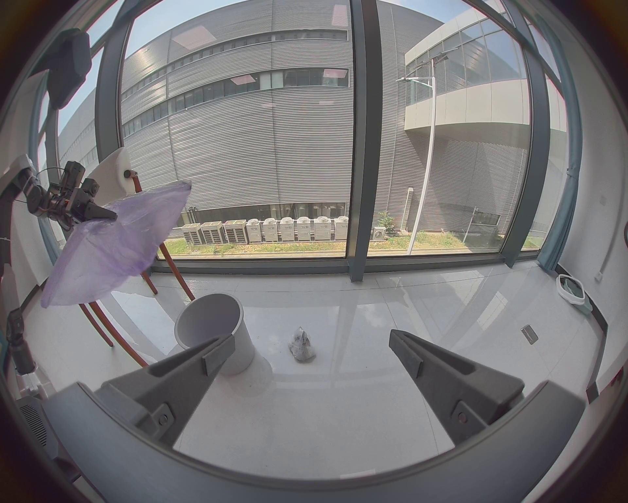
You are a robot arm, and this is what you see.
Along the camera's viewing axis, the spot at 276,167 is 77.0 centimetres out.
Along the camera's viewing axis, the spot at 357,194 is 75.0 centimetres out.
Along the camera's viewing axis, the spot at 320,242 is 99.6 centimetres out.
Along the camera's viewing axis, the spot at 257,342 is 62.1 centimetres out.
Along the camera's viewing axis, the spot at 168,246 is 99.0 centimetres out.
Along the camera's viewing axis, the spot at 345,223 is 93.2 centimetres out.
